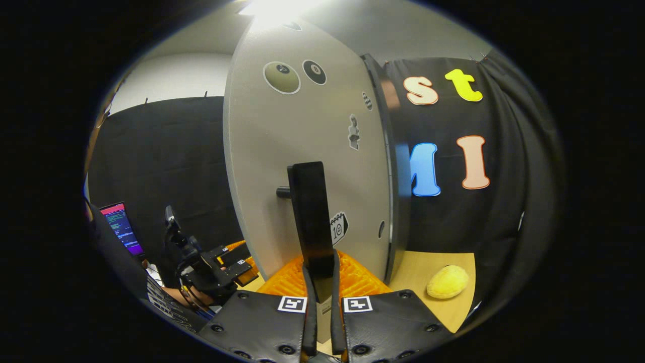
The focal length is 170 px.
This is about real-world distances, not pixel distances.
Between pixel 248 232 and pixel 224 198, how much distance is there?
2.358ft

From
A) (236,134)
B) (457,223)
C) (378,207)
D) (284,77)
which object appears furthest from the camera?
(457,223)

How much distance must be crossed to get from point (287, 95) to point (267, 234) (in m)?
0.146

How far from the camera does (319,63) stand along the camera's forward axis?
6.78 inches

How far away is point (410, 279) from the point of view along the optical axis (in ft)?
1.619

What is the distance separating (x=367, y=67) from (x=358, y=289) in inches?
20.98

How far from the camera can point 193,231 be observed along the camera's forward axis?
0.557 m

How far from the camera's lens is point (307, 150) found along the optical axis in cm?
15.4

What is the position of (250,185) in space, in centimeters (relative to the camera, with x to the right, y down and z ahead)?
(-5.3, 0.0, 10.7)

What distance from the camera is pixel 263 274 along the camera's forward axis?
0.109 meters

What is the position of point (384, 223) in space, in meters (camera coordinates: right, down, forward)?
(0.147, 0.105, 0.357)

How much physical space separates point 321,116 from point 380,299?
200 mm

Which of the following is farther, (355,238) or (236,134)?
(355,238)

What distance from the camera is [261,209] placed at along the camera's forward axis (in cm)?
11.4

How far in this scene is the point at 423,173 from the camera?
0.710 meters

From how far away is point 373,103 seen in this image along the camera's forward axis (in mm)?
319

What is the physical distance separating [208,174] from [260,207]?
719 mm

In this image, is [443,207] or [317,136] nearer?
[317,136]

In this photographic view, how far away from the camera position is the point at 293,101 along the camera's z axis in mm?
138

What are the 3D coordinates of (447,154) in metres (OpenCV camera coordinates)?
(0.630, -0.177, 0.620)

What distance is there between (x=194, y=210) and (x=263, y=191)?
2.435 feet

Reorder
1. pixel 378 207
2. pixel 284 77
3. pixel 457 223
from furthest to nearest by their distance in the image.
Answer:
pixel 457 223
pixel 378 207
pixel 284 77
